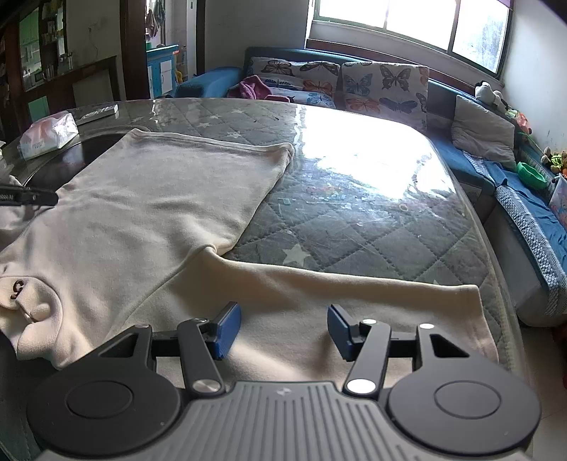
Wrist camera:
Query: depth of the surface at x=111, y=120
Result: approximately 0.464 m
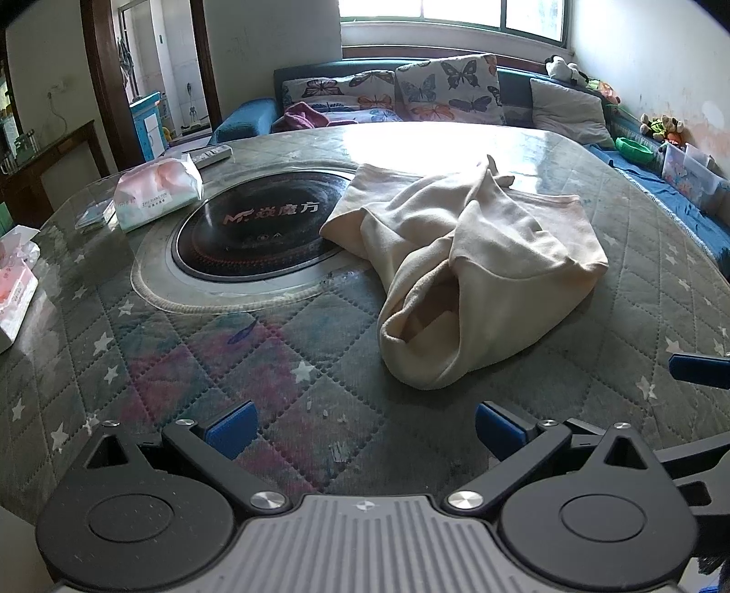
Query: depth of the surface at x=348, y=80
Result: approximately 1.494 m
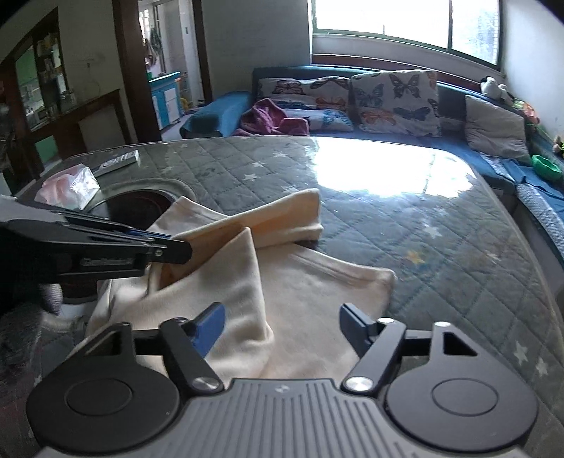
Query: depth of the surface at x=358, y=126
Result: approximately 1.519 m
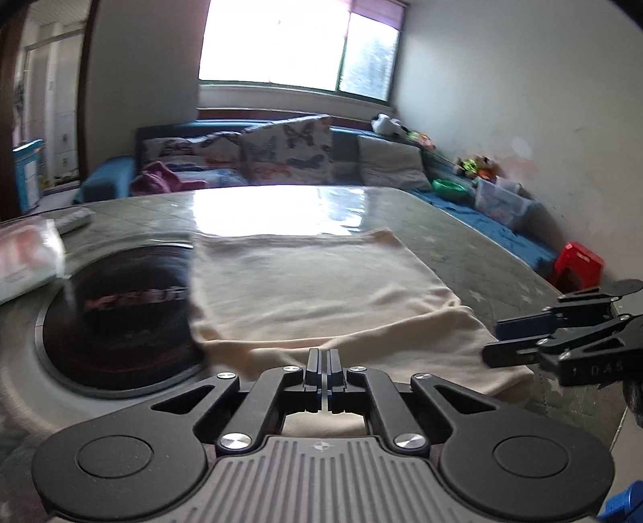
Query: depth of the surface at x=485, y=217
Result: approximately 1.858 m
